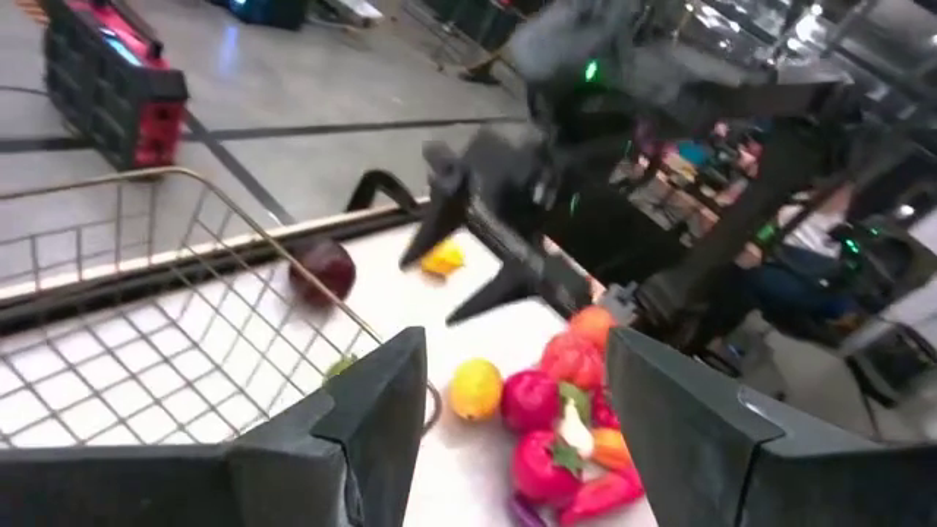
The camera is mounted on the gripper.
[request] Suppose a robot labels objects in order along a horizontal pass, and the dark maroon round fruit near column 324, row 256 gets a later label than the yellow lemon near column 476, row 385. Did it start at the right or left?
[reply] right
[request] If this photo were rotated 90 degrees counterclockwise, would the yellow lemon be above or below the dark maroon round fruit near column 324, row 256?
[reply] above
